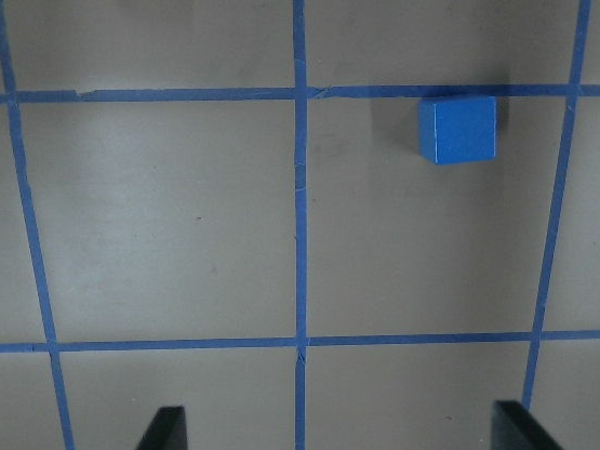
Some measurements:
Operator: In the gripper's camera frame: up or down to point at the blue block located at (x=455, y=124)? Reply in plain English.
Robot: Should be up.
Operator: Is the blue block located at (x=455, y=124) found on the right side of the jaws from the camera's view? Return a boolean.
Robot: True
Operator: Report the distance the blue block located at (x=455, y=124) lies ahead of the fingertips along the gripper's heading. [centimeters] Reply in plain English.
Robot: Still 24.6 cm.
